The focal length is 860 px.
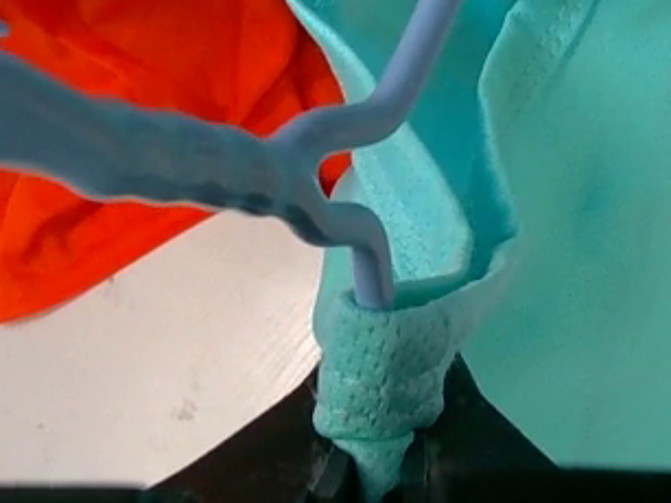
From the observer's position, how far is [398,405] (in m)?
0.10

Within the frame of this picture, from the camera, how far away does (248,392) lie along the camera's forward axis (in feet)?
1.49

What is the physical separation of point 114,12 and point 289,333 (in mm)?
179

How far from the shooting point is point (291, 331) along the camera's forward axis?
447mm

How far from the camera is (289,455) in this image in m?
0.09

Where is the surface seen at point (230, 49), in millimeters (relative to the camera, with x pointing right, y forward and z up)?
(-50, 420, 98)

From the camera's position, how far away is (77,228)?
20.11 inches

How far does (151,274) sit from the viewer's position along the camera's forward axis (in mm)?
492

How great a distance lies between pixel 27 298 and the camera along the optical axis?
1.715 ft

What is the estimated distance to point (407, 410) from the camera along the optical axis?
9.7 cm

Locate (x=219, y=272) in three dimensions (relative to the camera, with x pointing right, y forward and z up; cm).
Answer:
(-6.1, 47.1, -1.1)

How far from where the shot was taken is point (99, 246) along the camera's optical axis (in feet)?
1.66

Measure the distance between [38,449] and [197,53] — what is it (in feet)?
0.83

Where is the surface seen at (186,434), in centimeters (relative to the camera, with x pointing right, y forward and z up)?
(-7.9, 47.1, -9.8)
